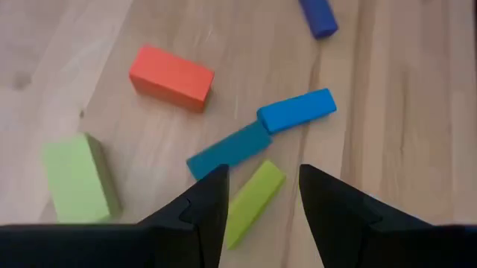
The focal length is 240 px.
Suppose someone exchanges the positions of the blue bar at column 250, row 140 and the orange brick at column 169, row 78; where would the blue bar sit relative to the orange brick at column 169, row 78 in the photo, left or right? left
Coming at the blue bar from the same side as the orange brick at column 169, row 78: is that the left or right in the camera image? left
